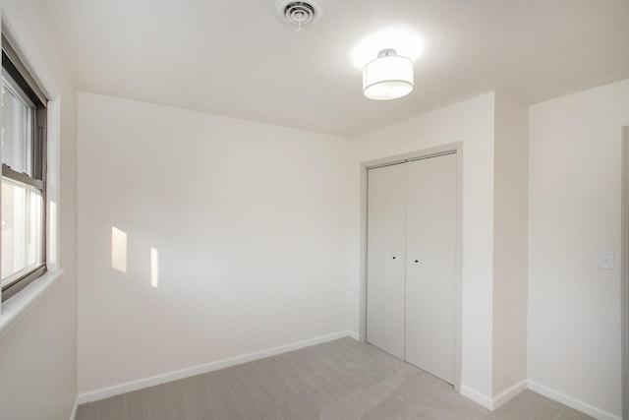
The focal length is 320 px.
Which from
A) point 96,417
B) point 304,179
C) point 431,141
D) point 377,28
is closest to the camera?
point 377,28

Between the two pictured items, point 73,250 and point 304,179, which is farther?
point 304,179

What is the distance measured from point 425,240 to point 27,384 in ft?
9.13

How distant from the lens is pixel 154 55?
1910 mm

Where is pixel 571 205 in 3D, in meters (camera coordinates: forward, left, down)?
(2.45, -1.97, -0.04)

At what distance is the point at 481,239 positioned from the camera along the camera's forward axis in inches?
97.9

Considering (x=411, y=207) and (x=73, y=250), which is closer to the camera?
(x=73, y=250)

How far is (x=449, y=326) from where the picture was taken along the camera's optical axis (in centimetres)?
274

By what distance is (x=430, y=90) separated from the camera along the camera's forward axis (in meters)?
2.39

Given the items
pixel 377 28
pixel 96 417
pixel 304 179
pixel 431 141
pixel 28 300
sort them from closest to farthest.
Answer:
1. pixel 28 300
2. pixel 377 28
3. pixel 96 417
4. pixel 431 141
5. pixel 304 179

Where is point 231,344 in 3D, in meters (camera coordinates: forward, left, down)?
(3.05, 0.79, 1.29)

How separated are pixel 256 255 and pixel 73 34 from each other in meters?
2.16

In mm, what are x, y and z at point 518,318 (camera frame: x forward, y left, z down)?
(2623, -1674, 887)

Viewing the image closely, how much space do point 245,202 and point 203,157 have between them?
22.1 inches

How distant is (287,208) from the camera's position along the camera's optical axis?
3.41m

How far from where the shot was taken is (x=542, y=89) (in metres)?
2.35

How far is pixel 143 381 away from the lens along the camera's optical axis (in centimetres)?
263

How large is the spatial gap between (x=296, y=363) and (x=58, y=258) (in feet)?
7.11

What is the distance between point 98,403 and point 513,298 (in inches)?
131

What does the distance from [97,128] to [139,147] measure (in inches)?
12.1

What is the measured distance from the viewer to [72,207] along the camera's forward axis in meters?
2.25

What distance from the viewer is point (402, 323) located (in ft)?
10.4

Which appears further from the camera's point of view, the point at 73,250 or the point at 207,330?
the point at 207,330
